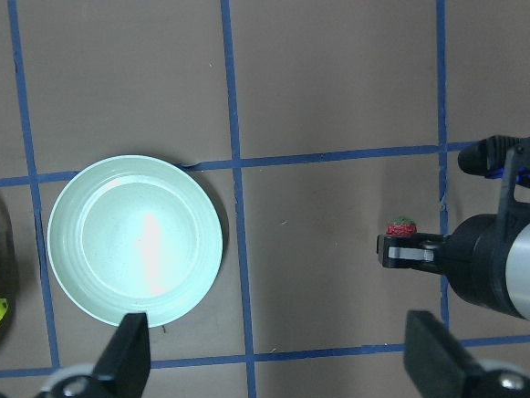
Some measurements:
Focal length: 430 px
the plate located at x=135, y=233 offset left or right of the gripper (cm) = left by 14.8
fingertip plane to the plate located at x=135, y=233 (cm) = 33.3
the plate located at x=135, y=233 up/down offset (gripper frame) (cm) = down by 4.9
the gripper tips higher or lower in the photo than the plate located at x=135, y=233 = lower
